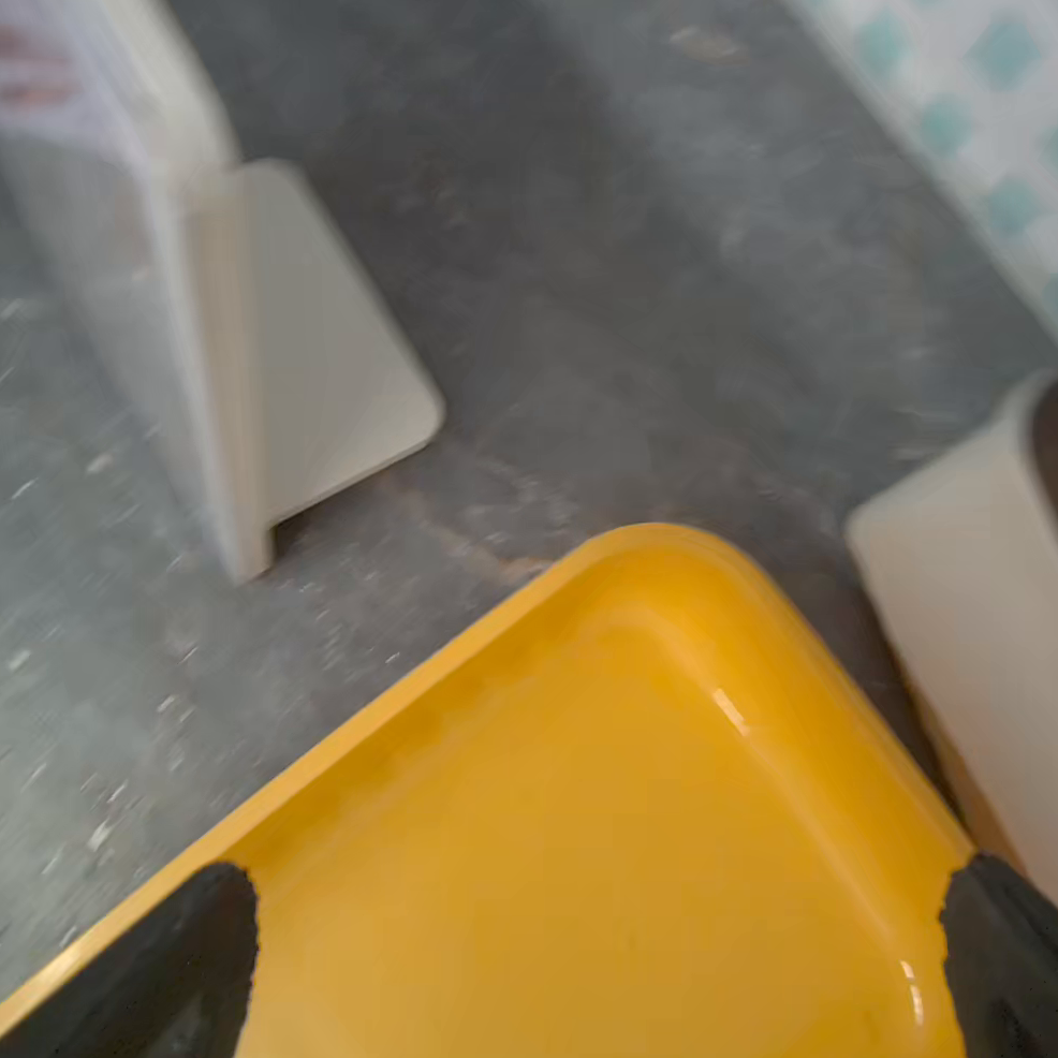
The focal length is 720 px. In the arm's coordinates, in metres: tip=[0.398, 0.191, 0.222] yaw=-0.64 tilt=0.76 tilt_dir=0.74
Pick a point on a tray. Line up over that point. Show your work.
Tray: pixel (587, 833)
Where the gripper would land: (509, 794)
Offset right in the image ≈ 0.032 m
Offset up in the image ≈ -0.013 m
Image right, in the arm's axes = (cos(yaw), sin(yaw)) = (cos(-0.64), sin(-0.64)) = (0.802, -0.597)
Image up, in the arm's axes = (-sin(yaw), cos(yaw)) = (0.597, 0.802)
Move = offset right × image right + offset up × image up = 0.032 × (0.802, -0.597) + (-0.013) × (0.597, 0.802) = (0.018, -0.030) m
New position = tip + move = (0.398, 0.191) + (0.018, -0.030) = (0.416, 0.161) m
Length of the move = √(0.018² + (-0.030)²) = 0.035 m
Lined up before moving (within 0.02 m)? 0.035 ≥ 0.02, so no
